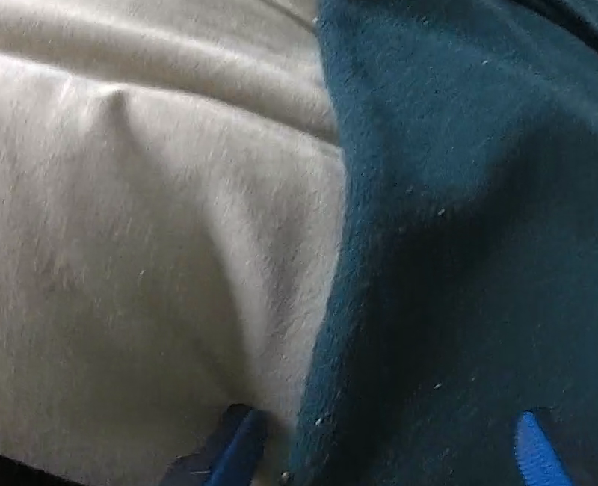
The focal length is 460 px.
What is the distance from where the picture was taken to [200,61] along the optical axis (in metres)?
0.137

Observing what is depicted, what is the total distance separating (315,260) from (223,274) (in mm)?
26

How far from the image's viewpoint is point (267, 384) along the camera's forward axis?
12.4cm

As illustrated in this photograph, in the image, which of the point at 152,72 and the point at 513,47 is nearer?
the point at 152,72

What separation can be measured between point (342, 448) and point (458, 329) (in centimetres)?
5.6

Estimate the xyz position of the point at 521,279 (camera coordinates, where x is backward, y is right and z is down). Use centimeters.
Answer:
(-15.6, 8.2, 1.2)

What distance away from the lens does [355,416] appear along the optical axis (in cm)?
11.9

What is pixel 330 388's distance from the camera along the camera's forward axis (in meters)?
0.118

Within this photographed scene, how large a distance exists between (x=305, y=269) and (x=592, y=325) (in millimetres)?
126

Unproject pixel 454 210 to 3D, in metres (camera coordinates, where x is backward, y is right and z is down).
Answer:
(-0.145, 0.050, -0.011)

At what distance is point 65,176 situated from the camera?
0.355 feet

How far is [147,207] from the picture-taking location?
0.116m

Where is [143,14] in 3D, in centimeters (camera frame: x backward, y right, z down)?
(-13.5, -5.5, -7.6)

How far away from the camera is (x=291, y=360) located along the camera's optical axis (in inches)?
4.90

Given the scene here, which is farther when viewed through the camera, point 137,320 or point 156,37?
point 156,37

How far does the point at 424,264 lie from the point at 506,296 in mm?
40

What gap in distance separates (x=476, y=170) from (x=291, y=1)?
96mm

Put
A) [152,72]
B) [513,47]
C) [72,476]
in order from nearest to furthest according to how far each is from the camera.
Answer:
1. [72,476]
2. [152,72]
3. [513,47]

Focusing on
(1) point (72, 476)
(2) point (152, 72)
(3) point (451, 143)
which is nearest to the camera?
(1) point (72, 476)

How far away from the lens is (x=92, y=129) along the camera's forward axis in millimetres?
114

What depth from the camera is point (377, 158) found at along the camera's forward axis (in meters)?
0.142

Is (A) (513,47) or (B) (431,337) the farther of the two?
(A) (513,47)
